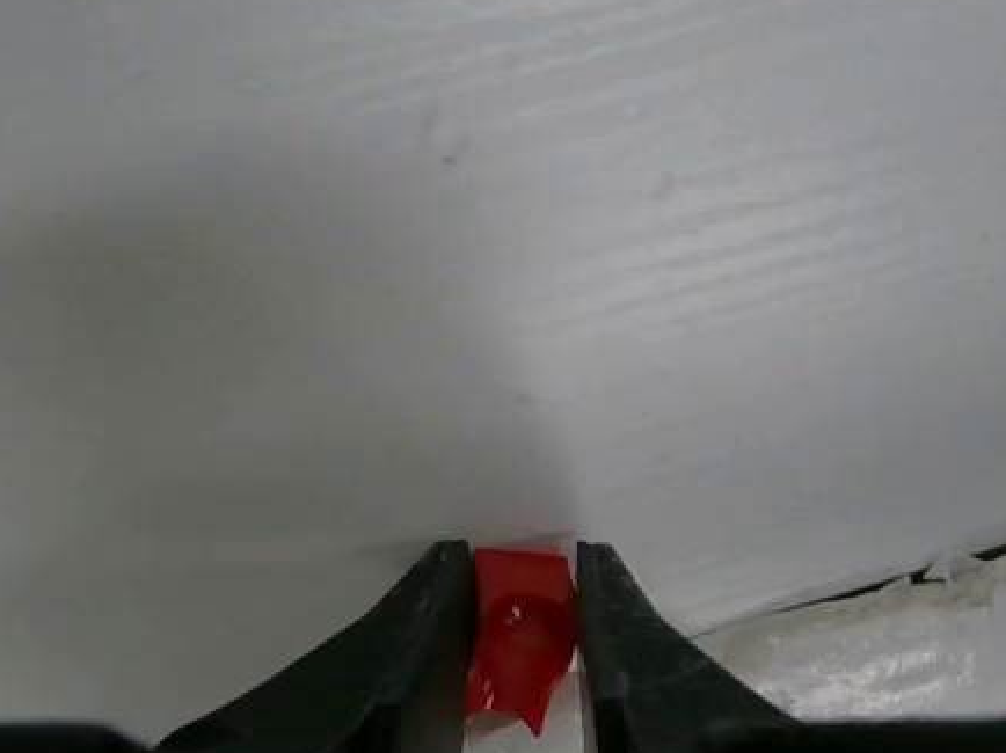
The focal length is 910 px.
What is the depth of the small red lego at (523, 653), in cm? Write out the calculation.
Physical size: about 2.6 cm
Opposite edges: (519, 718), (530, 551)
Size in pixels = sqrt((530 - 519)^2 + (718 - 551)^2) = 167 px
Distance = focal length * physical size / size in pixels = 910 * 2.6 / 167 = 14.2 cm
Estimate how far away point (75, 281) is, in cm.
11.9
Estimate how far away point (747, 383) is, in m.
0.15
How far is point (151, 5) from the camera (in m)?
0.11
